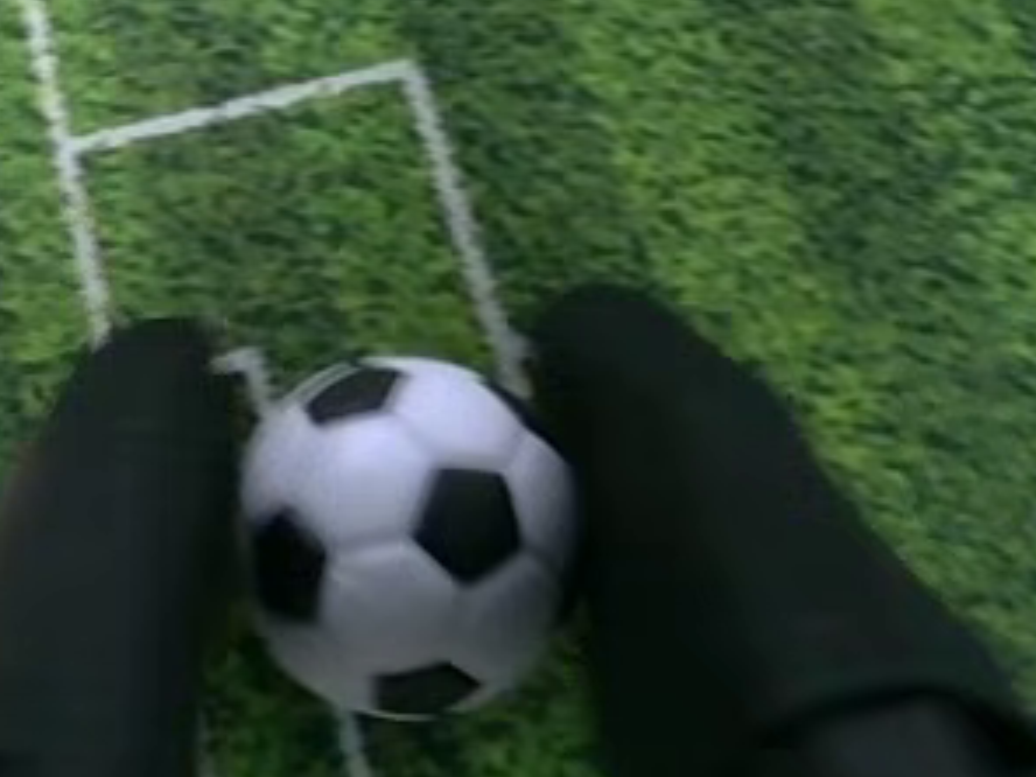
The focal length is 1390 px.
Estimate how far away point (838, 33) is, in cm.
11.6
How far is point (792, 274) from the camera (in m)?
0.108
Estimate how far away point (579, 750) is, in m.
0.096
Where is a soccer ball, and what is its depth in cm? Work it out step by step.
Location: (414, 533)
Edge pixels: (409, 358), (409, 715)
Apparent size = 715 - 358 = 357 px
True size ~ 2.2 cm
Depth = focal length * true size / apparent size = 1390 * 2.2 / 357 = 8.6 cm
